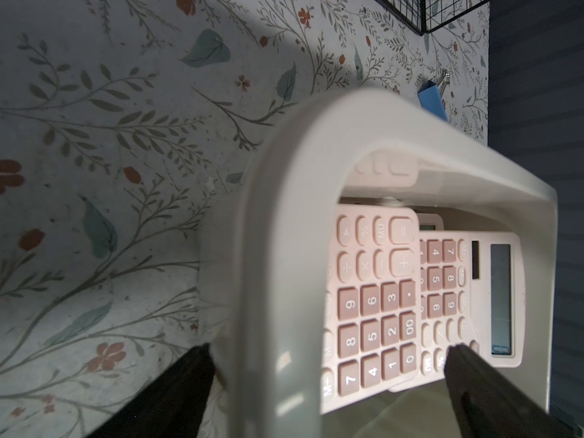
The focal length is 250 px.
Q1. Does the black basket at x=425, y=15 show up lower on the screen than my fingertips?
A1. No

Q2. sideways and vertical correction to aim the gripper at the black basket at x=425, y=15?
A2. Right by 0.131 metres and up by 0.165 metres

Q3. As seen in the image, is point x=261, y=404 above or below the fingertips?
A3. Below

